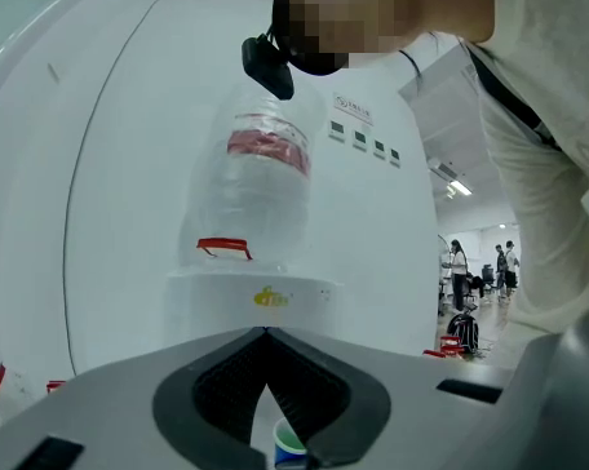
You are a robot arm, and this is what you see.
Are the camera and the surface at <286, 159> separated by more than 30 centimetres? yep
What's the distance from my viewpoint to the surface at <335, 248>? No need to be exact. 73 centimetres
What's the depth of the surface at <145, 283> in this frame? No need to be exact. 43 centimetres
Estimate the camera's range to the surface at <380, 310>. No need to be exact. 80 centimetres
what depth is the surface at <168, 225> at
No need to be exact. 48 centimetres
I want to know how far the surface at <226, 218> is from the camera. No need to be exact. 35 centimetres
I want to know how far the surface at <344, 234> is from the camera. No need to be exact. 76 centimetres
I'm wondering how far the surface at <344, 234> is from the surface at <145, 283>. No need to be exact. 69 centimetres
